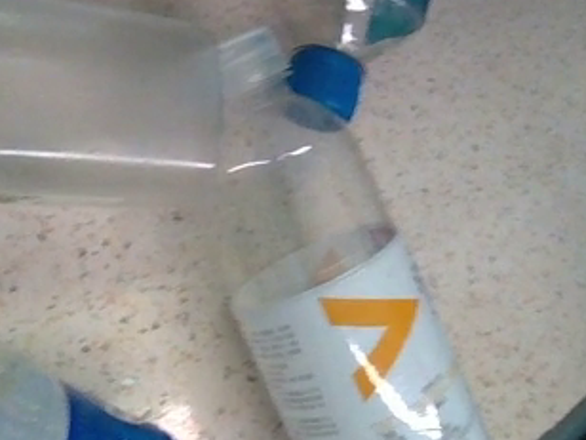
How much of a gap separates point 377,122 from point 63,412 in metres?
0.20

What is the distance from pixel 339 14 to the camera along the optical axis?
28.0cm

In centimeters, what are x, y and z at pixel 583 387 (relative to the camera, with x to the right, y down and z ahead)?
(15.9, 9.1, 42.9)

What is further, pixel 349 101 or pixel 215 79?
pixel 349 101

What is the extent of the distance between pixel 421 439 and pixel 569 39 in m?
0.30

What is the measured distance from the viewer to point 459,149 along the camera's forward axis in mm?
380

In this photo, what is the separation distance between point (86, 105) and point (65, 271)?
7.3cm

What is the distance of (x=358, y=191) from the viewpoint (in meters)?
0.25

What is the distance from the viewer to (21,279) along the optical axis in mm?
237

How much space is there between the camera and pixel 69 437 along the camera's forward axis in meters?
0.19

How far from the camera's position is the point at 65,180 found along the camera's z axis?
0.641 ft

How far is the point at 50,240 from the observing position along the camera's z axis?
0.799ft

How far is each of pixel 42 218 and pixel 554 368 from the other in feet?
0.96

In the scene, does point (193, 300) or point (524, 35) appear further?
point (524, 35)

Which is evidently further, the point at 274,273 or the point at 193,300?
the point at 193,300

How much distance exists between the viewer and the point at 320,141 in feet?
0.83

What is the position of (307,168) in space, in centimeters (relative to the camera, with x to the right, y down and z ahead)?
(0.5, -1.8, 24.9)

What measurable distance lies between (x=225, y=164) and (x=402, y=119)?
12.9 centimetres

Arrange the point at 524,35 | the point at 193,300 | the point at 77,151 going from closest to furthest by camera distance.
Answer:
the point at 77,151, the point at 193,300, the point at 524,35

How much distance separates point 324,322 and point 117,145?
8.8 centimetres

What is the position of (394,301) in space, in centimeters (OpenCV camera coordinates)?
(3.3, 2.6, 24.7)

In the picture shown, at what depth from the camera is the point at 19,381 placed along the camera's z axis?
0.19 metres

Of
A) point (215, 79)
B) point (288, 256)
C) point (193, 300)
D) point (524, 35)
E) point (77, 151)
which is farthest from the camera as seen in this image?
point (524, 35)
